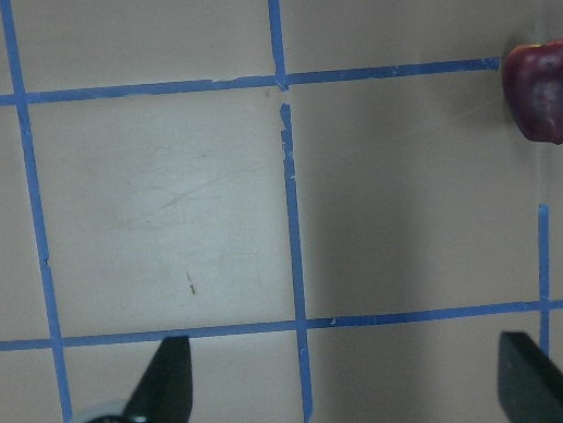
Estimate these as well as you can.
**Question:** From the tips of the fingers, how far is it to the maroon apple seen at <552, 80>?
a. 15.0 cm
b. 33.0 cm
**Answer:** b

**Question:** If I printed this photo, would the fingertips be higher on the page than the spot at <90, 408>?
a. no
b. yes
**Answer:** b

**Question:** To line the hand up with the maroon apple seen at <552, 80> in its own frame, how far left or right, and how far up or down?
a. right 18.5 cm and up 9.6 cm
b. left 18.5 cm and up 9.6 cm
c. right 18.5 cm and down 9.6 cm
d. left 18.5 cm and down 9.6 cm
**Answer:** a

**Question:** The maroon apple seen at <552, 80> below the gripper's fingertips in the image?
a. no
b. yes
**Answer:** a

